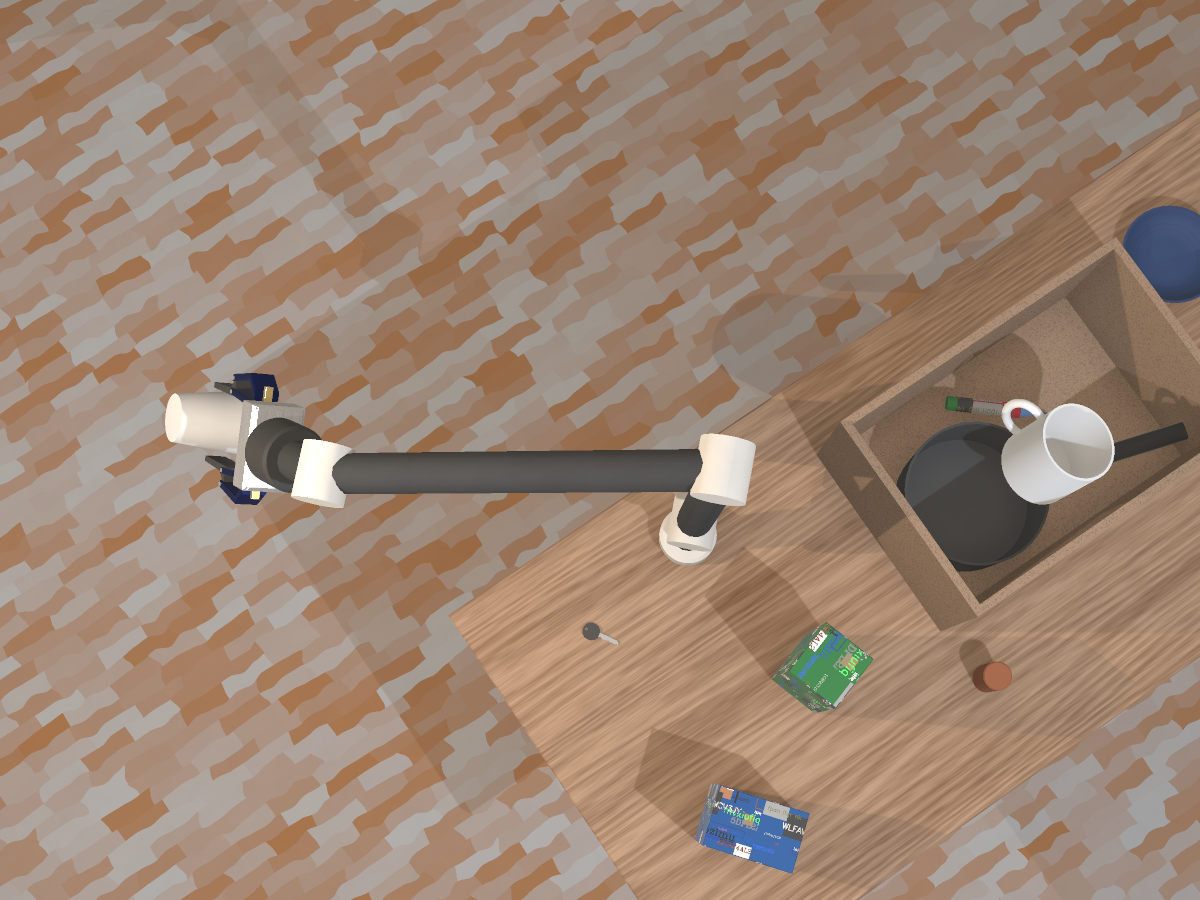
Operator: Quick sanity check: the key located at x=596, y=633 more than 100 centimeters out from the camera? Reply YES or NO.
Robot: YES
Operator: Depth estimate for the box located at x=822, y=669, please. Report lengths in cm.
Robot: 201 centimeters
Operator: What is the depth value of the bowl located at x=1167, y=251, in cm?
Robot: 229 centimeters
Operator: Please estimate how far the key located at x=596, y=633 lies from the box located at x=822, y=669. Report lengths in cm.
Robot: 32 centimeters
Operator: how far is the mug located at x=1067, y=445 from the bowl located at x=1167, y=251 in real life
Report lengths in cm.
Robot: 33 centimeters
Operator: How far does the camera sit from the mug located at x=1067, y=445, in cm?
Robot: 214 centimeters
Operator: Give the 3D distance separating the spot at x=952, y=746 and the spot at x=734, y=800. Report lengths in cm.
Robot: 32 centimeters
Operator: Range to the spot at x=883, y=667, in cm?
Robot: 221 centimeters
